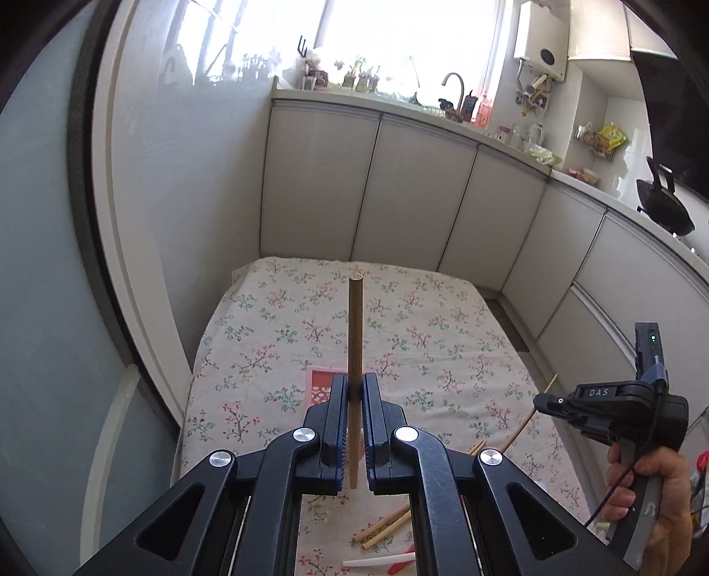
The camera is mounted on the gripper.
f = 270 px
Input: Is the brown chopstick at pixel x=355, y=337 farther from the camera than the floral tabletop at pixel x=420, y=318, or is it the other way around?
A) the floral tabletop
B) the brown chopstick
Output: A
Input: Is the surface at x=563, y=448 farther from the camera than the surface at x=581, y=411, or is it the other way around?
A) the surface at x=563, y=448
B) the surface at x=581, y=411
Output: A
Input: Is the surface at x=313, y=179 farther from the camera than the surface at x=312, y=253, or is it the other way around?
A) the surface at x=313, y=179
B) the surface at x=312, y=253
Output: B
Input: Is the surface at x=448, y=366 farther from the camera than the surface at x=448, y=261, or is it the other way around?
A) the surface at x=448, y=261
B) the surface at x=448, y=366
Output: A
